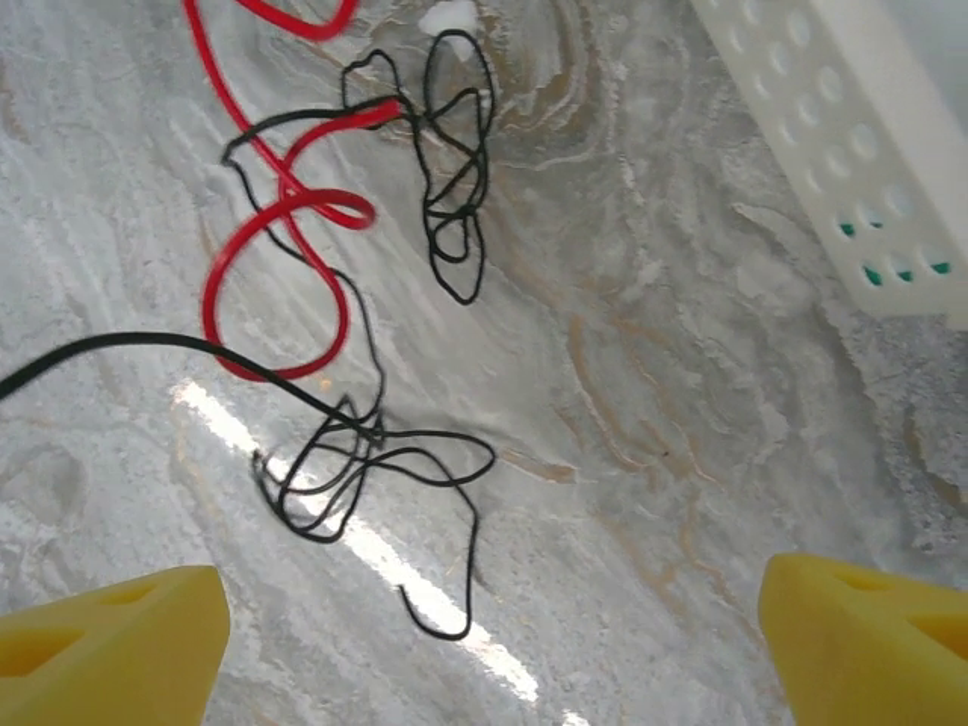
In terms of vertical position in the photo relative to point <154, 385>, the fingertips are further down.
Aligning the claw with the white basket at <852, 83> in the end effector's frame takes 6 centimetres right and 7 centimetres up.
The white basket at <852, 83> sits 11 centimetres from the gripper's fingertips.
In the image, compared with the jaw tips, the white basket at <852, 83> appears higher.
